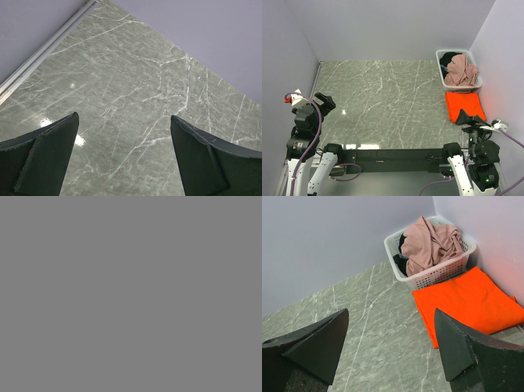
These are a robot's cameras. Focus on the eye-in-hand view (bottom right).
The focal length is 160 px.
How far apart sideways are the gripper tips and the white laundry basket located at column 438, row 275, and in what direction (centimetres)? right 14.0
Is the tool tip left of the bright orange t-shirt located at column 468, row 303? Yep.
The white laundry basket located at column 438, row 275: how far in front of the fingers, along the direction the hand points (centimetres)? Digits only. 30.1
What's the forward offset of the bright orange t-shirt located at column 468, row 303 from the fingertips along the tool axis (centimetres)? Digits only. 17.1
